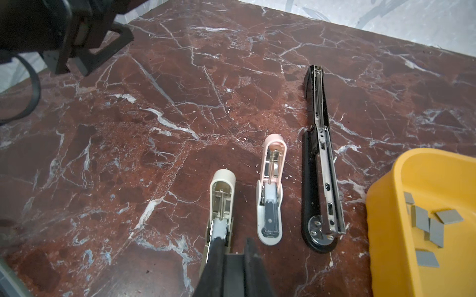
Looking at the picture, would you say the black stapler at (319, 180) is left or right of the beige stapler at (221, 203)? Answer: right
Looking at the gripper camera image, is the pink stapler at (270, 195) narrower than 20 mm? Reply YES or NO. Answer: NO.
For the black stapler at (319, 180) to reach the location of the pink stapler at (270, 195), what distances along the camera's left/right, up/down and forward/back are needed? Use mm. Use signs: + is right and up and forward. Answer: (-60, -16, -5)
